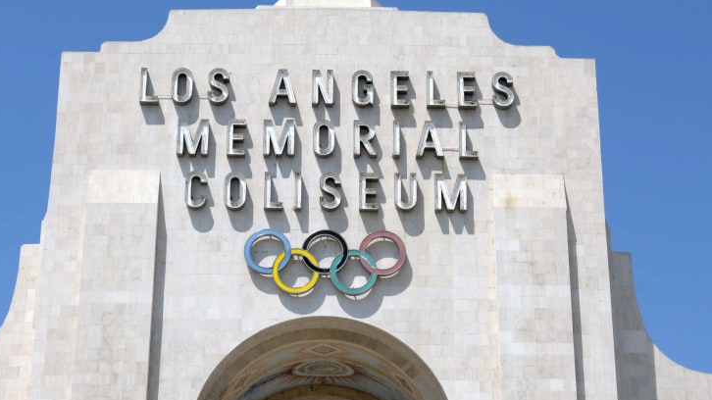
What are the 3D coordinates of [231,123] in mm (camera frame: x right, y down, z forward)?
(-3735, -2317, 42514)

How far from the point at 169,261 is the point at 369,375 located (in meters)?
8.28

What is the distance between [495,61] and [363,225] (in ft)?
22.5

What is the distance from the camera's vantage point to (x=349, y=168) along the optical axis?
42.2m

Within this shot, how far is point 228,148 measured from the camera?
42.2 meters

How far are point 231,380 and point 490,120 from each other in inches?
435

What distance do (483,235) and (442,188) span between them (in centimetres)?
182

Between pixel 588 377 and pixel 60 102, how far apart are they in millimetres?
17731

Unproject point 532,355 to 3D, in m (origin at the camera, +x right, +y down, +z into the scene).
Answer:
(4.99, 4.40, 39.97)

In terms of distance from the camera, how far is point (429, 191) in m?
41.9

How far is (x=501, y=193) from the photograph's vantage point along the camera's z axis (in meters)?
41.8

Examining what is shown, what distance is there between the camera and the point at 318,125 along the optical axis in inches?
1676

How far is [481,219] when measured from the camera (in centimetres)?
4169

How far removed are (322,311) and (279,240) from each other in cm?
244

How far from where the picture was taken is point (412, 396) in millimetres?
42833

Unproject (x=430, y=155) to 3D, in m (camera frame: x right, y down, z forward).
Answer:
(2.22, -1.34, 42.36)

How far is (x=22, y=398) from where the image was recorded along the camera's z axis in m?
40.7

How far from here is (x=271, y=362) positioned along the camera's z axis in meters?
43.0
